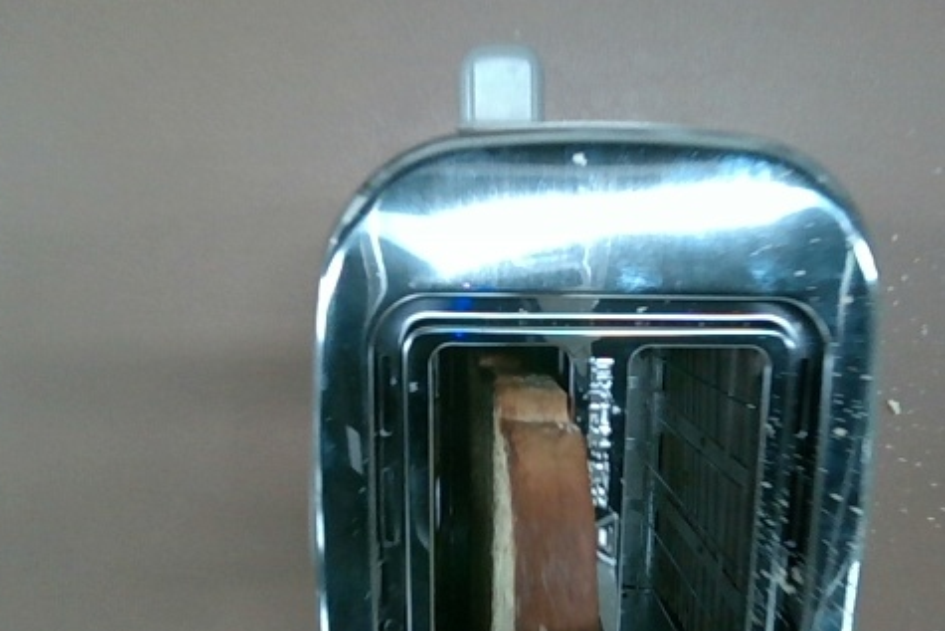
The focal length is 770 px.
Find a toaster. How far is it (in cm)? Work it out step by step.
Position in the image: (659, 285)
Edges: (314, 449), (867, 464)
Span in pixels = sqrt((867 - 314)^2 + (464 - 449)^2) = 553 px
Physical span ≈ 15.0 cm
Depth = focal length * physical span / span in pixels = 770 * 15.0 / 553 = 20.9 cm
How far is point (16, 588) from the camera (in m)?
0.400
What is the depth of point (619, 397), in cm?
20.4
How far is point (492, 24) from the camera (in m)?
0.355
